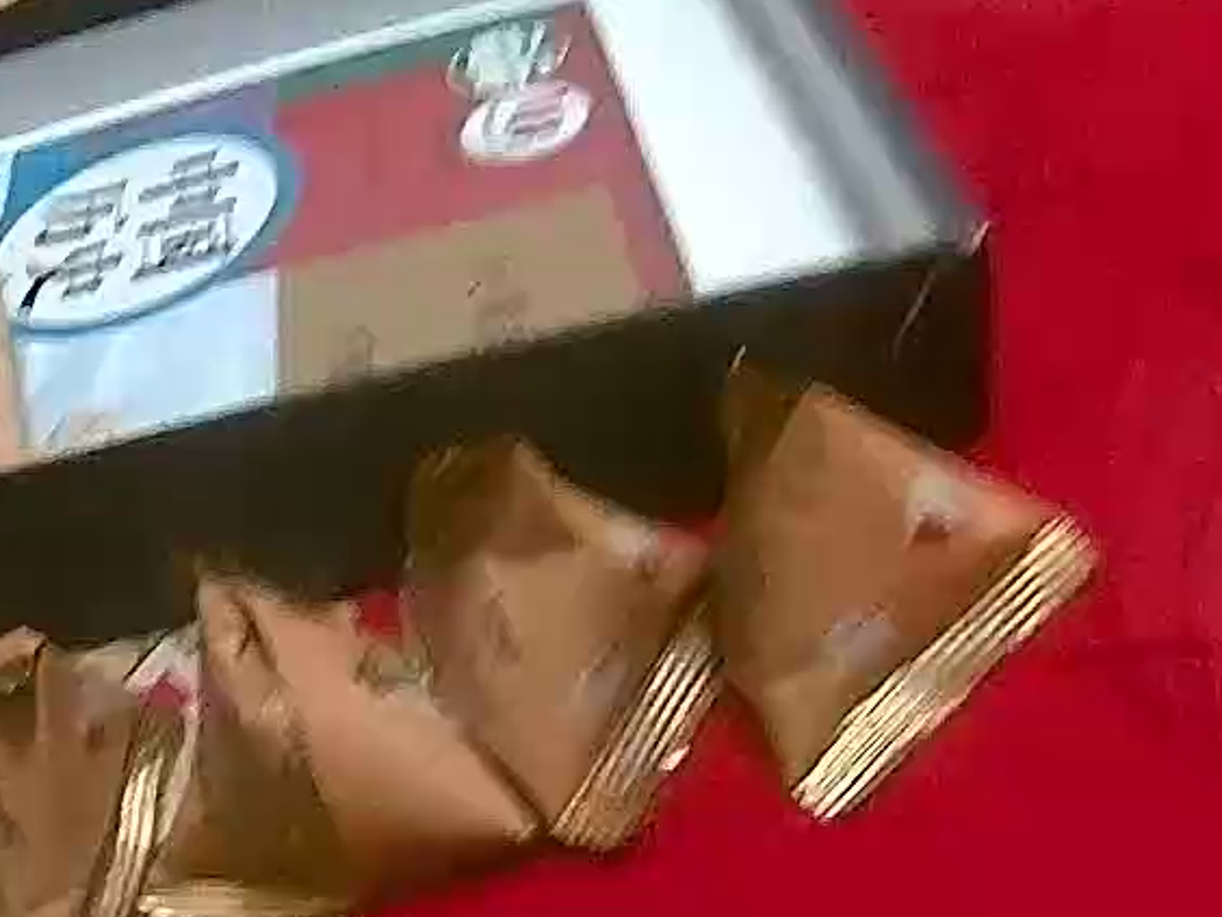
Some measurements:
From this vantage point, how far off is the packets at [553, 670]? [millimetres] 220 mm
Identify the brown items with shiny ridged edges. They are small sealed packets.
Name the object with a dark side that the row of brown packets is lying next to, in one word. Box
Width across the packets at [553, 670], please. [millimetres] 48 mm
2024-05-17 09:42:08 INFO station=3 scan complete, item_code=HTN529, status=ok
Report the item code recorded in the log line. The item code is HTN529.
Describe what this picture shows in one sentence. Several brown packets with crimped, gold-looking ends lie beside a dark-sided box with a colourful printed design on a red surface.
